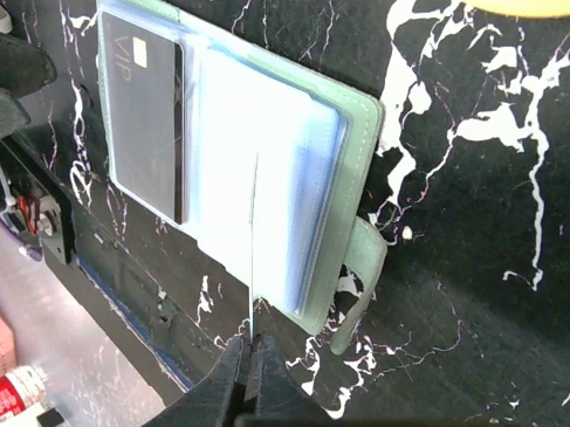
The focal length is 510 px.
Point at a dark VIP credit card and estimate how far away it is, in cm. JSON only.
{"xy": [144, 57], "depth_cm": 21.3}
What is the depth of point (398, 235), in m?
0.173
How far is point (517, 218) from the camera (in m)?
0.141
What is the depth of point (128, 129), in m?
0.246
